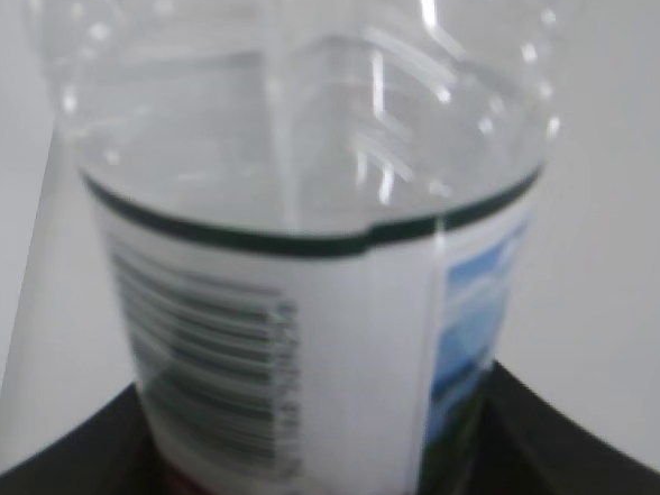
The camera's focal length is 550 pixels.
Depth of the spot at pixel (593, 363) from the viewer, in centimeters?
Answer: 25.0 centimeters.
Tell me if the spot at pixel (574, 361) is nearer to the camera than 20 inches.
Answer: Yes.
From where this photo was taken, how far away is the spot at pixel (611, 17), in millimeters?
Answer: 269 millimeters.
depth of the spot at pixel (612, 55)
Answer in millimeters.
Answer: 265 millimeters.
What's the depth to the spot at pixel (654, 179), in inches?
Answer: 10.0 inches.
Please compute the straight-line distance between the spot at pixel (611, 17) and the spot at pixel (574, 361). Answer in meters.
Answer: 0.167 meters.
